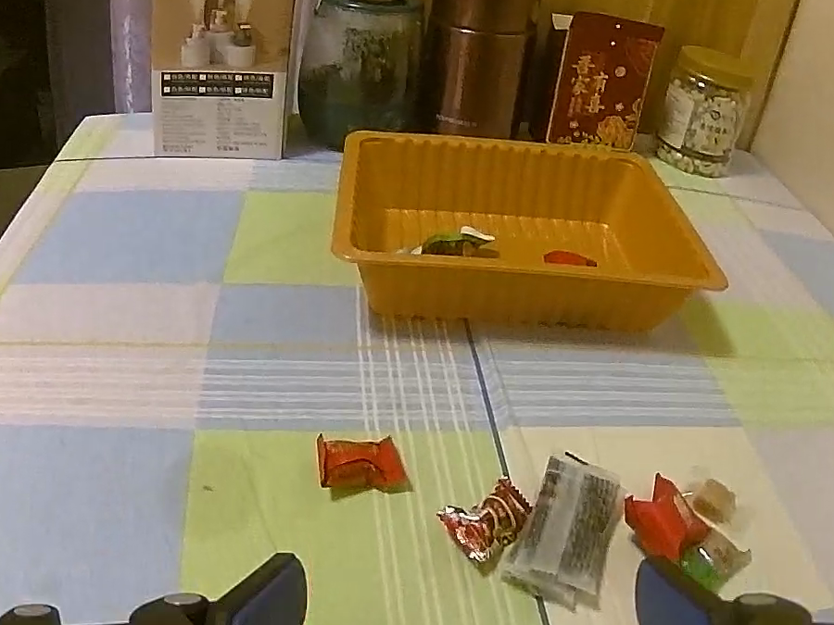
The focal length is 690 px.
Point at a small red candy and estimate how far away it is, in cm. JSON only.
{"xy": [349, 466], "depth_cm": 36.1}
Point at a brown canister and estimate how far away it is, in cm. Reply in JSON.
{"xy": [483, 10], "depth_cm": 60.2}
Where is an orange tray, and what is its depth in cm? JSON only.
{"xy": [607, 206], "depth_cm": 61.8}
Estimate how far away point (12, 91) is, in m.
0.675
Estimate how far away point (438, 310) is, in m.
0.478
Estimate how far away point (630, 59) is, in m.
0.663
